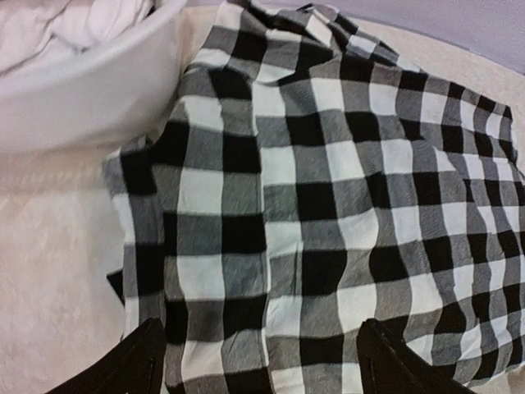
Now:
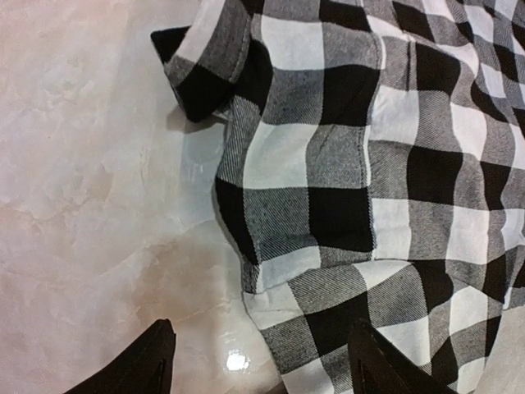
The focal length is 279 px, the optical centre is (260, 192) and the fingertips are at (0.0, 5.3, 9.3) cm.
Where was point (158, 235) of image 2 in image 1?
out of view
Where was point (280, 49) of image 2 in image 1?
[193, 283]
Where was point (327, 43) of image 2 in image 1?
[226, 275]
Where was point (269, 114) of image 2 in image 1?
[191, 335]
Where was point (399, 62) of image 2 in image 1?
[285, 278]
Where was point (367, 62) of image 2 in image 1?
[254, 292]
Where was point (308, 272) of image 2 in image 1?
out of view
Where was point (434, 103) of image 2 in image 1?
[317, 302]
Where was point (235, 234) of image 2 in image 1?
out of view
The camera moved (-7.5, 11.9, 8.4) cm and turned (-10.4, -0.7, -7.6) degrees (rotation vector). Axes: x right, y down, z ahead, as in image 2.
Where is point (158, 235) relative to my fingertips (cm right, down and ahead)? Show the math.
In image 1: out of view, so can't triangulate
Estimated depth ≈ 14.3 cm
Right of the camera ≈ -5.5 cm
Down from the camera ≈ 2.3 cm
Offset = (right, down, depth) - fingertips = (-5.5, 2.3, 14.3) - (0.0, 5.3, 9.3) = (-5.5, -3.0, 5.0) cm
Would closing now pinch that exact spot? no
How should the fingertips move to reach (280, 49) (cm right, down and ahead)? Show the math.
In image 1: (193, 283)
Lens distortion: too large to triangulate
Estimated depth ≈ 15.9 cm
Right of the camera ≈ 1.2 cm
Down from the camera ≈ -8.9 cm
Offset = (right, down, depth) - fingertips = (1.2, -8.9, 15.9) - (0.0, 5.3, 9.3) = (1.2, -14.2, 6.6) cm
Would closing now pinch that exact spot? no
